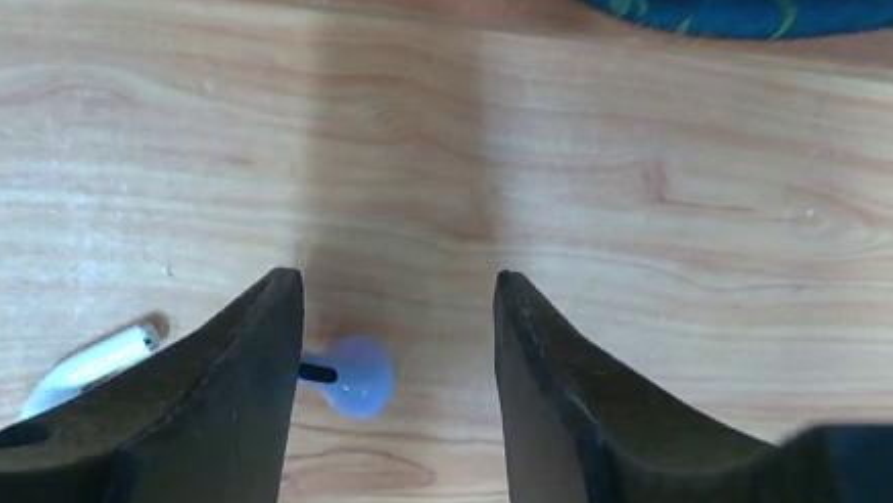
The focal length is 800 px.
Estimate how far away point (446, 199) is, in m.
0.157
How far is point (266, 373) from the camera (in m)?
0.116
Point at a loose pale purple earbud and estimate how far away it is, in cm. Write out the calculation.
Location: (360, 375)
Opposite edges: (348, 336), (348, 418)
Size in pixels = 418 - 336 = 82 px
True size ≈ 1.7 cm
Distance from the camera = focal length * true size / size in pixels = 800 * 1.7 / 82 = 16.6 cm
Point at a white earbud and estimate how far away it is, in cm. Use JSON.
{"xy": [90, 362], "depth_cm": 15.2}
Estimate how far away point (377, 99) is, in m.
0.152
